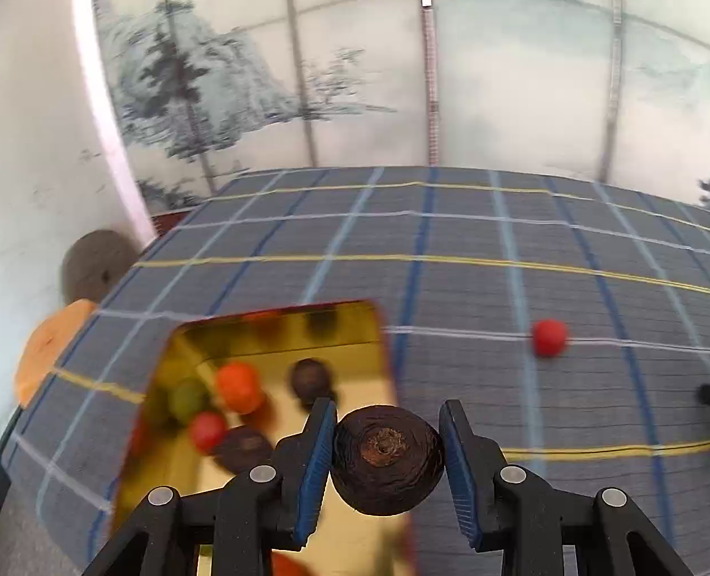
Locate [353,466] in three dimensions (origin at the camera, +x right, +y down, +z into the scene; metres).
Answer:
(-0.001, 0.053, 0.095)

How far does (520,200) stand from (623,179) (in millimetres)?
593

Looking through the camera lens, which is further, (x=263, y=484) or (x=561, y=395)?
(x=561, y=395)

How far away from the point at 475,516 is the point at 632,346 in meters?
0.283

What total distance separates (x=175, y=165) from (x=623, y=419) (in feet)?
5.441

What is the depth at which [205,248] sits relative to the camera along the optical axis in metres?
0.474

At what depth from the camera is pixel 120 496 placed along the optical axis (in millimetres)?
150

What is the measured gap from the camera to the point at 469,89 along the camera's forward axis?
0.753m

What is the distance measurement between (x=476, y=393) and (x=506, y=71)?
828 millimetres

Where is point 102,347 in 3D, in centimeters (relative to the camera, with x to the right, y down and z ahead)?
(-30.9, 6.3, 33.6)

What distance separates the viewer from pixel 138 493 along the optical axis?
16.7cm

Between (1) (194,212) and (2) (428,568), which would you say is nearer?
(2) (428,568)

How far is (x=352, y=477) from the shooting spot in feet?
0.306

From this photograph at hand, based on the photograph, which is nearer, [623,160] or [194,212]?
[194,212]

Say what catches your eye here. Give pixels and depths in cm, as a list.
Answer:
- dark fruit [387, 460]: 9.3 cm

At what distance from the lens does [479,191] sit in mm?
505

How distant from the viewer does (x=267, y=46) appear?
0.957 metres

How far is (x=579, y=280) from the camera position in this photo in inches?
12.34
